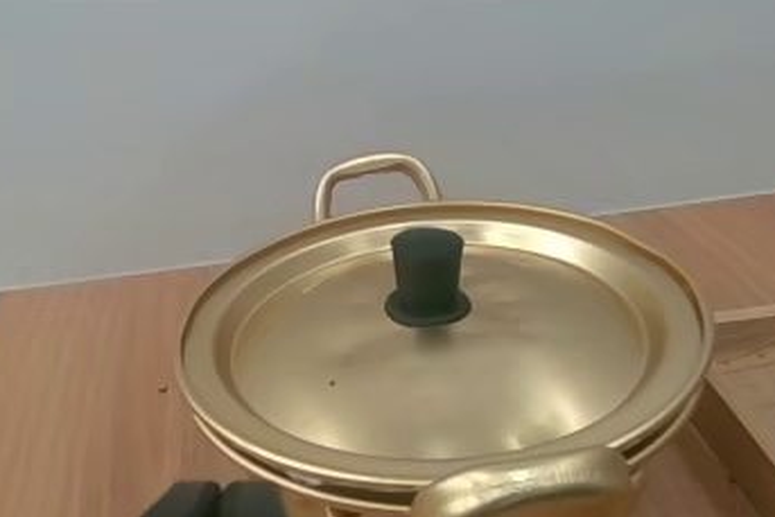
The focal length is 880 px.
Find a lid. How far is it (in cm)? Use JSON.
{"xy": [385, 353], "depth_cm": 27.1}
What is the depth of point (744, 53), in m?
0.464
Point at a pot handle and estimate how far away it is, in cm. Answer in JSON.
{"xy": [480, 493], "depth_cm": 20.0}
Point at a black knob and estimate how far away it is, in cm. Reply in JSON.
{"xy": [425, 301], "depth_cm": 27.5}
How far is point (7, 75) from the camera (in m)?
0.431
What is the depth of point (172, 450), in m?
0.356
